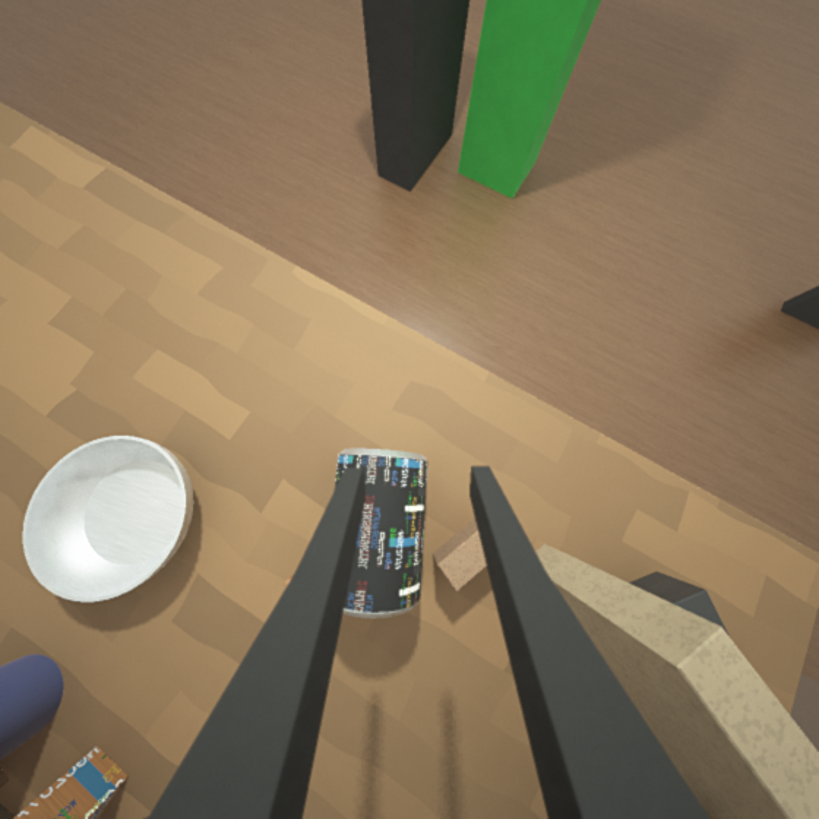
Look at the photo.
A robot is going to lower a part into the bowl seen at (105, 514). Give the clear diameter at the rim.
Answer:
12.1 cm
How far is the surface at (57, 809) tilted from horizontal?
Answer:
90°
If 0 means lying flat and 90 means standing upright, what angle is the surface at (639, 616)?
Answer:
90°
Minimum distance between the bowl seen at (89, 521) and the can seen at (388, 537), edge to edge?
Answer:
11.9 cm
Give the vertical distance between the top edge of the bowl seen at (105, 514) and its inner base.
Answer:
2.8 cm
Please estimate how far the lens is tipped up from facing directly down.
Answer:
13°
